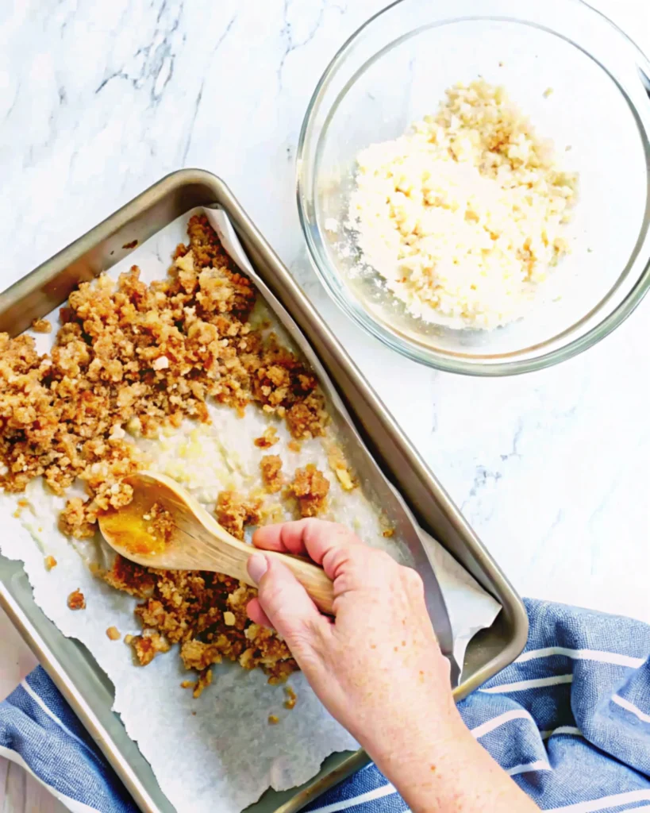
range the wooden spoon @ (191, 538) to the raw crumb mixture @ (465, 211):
259 mm
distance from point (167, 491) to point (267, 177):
213 mm
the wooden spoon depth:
701 mm
